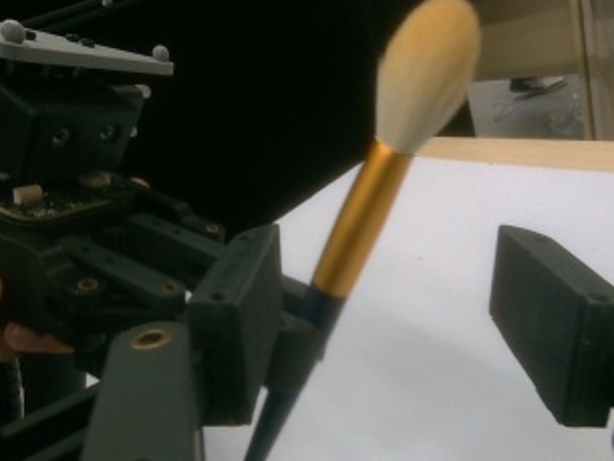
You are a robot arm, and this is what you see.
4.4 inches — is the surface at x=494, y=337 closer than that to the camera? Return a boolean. False
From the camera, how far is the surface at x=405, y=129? 3.9 inches.
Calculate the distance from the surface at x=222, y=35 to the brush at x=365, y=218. 49.0 inches.
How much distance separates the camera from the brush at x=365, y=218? 4.5 inches.
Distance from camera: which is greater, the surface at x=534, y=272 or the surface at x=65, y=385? The surface at x=65, y=385.
